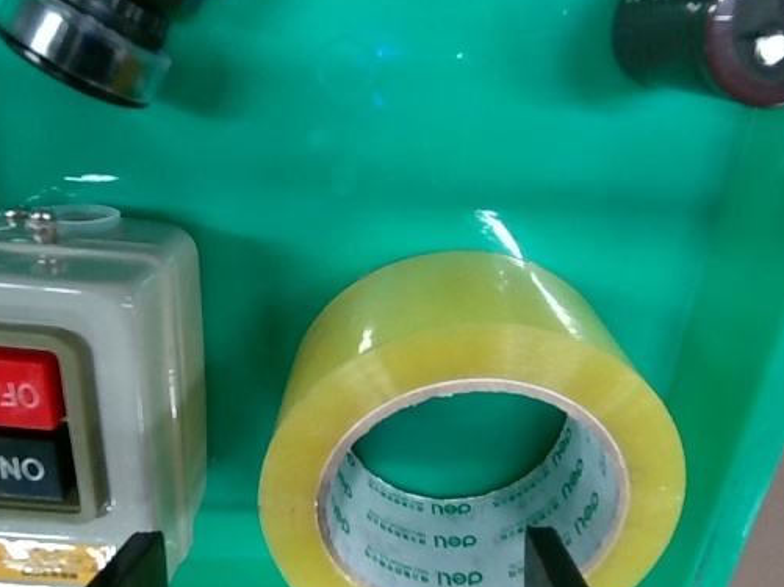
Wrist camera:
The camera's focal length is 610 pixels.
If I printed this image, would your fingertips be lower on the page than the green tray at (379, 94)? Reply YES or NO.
YES
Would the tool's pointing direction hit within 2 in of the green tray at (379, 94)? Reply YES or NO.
NO
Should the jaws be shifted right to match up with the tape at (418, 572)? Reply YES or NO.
YES
